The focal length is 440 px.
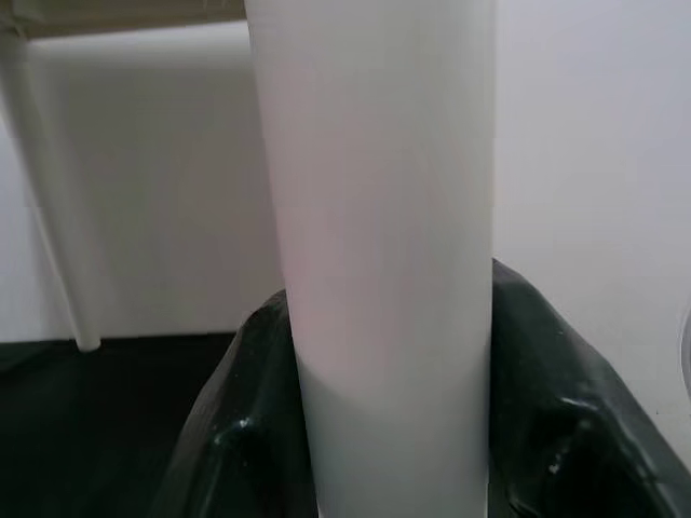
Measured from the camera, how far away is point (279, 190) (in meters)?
0.07

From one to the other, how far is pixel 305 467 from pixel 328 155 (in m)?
0.05

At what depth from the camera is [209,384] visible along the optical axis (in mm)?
64

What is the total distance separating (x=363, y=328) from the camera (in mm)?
61

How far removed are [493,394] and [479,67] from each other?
48mm

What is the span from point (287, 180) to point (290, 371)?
2.8 cm

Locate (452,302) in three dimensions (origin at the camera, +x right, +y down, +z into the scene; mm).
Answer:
(15, 7, 61)

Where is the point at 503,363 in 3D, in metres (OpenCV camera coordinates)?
(0.023, 0.016, 0.062)

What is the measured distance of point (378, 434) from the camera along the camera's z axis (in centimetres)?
6.4

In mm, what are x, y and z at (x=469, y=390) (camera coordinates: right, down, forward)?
(19, 21, 65)

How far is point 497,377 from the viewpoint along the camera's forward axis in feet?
0.21

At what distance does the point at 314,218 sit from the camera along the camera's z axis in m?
0.06

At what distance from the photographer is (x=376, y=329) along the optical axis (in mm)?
60

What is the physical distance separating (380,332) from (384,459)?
0.067 feet

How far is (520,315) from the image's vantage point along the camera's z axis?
0.06 m

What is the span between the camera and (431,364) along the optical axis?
0.06 meters

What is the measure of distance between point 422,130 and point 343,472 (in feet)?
0.17
